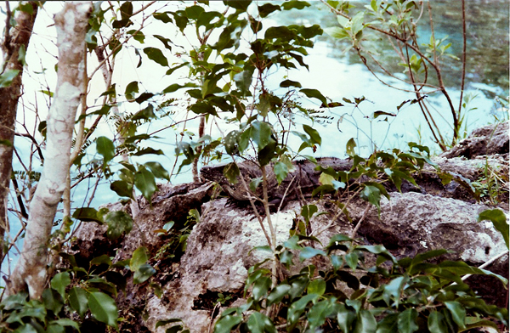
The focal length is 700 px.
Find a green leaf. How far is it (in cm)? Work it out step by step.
Pixel: (496, 221)
Endpoints: (486, 210), (507, 247)
Size in the image = sqrt((507 - 486)^2 + (247 - 210)^2) = 43 px
True size ≈ 10.0 cm
Depth = focal length * true size / size in the image = 700 * 10.0 / 43 = 162.8 cm
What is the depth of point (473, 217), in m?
2.030
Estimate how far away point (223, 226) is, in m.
2.126
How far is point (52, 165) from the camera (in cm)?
166.6
